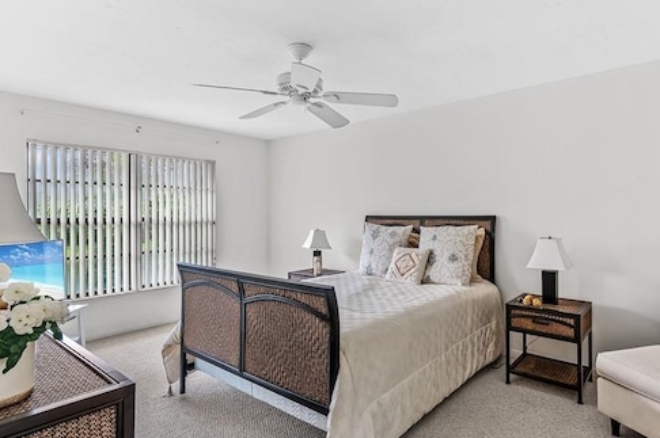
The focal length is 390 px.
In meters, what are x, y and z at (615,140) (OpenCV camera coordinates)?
(2.27, -0.62, 2.86)

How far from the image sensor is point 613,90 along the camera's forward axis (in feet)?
9.37

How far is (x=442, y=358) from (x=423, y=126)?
246 cm

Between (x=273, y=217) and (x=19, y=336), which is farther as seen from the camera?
(x=273, y=217)

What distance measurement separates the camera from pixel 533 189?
335cm

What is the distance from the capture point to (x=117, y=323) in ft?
15.2

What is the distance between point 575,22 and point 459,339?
7.44 feet

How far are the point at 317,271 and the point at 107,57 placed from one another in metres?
2.82

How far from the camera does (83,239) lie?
4354 millimetres

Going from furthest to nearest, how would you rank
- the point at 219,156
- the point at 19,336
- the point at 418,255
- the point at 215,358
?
the point at 219,156 > the point at 418,255 > the point at 215,358 > the point at 19,336

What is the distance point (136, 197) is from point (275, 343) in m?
3.14

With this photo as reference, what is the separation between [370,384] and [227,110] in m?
3.31

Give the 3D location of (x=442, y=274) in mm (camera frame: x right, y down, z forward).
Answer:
(1018, 498, 3458)

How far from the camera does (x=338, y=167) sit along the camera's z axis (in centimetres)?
504

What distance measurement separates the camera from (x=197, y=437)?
252 centimetres

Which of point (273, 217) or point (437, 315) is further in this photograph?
point (273, 217)

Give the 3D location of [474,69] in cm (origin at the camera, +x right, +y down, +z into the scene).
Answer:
(115, -118, 295)

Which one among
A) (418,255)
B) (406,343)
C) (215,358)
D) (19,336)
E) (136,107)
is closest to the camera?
(19,336)

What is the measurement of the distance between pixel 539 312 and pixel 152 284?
13.9ft

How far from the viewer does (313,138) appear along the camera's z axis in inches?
211

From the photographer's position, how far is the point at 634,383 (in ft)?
6.76

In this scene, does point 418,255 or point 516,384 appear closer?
point 516,384

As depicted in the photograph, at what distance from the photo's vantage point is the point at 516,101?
3414 mm
